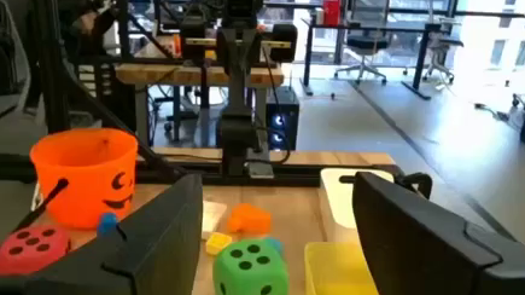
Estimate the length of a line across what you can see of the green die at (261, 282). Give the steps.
Real size ≈ 9.6 cm
Edge pixels: (214, 282), (287, 282)
Size in the image = 287 - 214 = 73 px
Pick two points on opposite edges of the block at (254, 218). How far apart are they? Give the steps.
Real size ≈ 7.2 cm
Edge pixels: (230, 217), (271, 220)
Size in the image = √((271 - 230)² + (220 - 217)²) = 41 px
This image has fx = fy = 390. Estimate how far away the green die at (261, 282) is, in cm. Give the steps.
Depth = focal length · real size / size in the image = 390 · 9.6 / 73 = 51.3 cm
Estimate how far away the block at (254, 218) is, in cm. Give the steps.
Depth = focal length · real size / size in the image = 390 · 7.2 / 41 = 68.5 cm
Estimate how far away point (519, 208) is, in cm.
245.4
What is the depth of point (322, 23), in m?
4.761
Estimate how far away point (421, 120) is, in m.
3.946
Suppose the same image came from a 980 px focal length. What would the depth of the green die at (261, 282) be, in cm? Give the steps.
Depth = focal length · real size / size in the image = 980 · 9.6 / 73 = 128.9 cm
